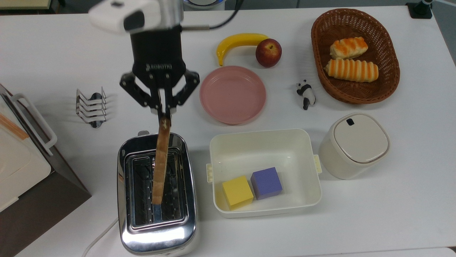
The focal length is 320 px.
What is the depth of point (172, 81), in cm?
51.5
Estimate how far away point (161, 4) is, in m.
0.421
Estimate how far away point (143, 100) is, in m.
0.526
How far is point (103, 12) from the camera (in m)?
0.400
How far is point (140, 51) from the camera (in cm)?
46.2
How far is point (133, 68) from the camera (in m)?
0.497
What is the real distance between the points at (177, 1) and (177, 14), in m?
0.018
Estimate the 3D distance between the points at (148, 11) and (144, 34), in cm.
4.1
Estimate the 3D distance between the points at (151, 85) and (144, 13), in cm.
12.7
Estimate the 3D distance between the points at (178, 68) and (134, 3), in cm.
12.5
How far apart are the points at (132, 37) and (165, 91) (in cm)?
9.8
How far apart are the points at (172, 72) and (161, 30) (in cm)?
6.7
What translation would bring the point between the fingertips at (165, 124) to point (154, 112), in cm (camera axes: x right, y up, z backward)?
-1.3, 2.0, 2.3
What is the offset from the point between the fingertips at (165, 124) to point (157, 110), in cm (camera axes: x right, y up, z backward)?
-0.7, 2.2, 2.9
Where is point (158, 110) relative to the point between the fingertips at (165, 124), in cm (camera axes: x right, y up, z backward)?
-0.5, 2.3, 3.0
